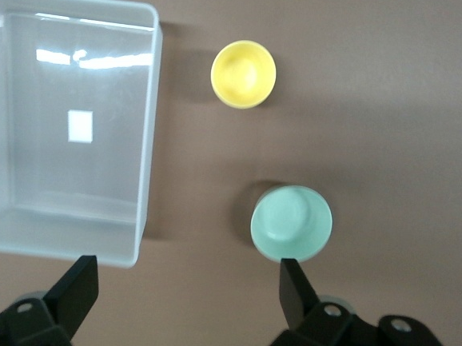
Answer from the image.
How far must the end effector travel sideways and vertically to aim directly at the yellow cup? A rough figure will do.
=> You'd go 6 cm to the right and 17 cm up.
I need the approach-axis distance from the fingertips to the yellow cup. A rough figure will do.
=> That'd be 29 cm.
